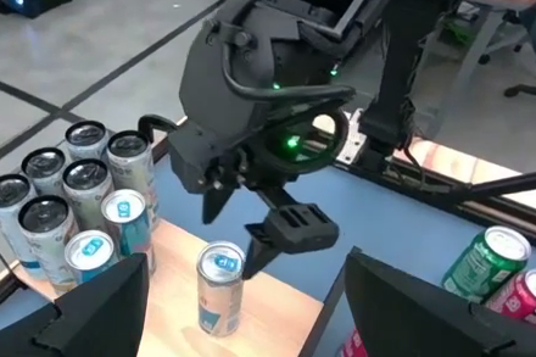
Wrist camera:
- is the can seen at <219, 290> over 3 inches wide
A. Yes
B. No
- B
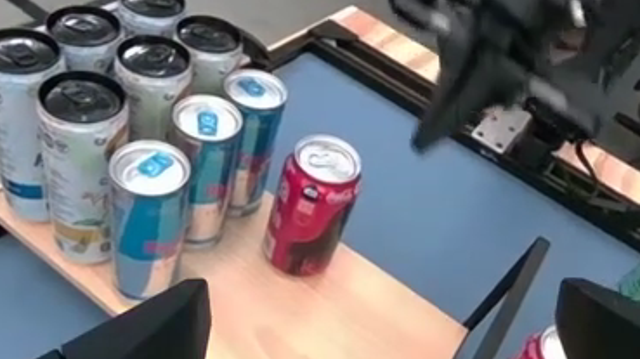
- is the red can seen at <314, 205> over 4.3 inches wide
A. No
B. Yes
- A
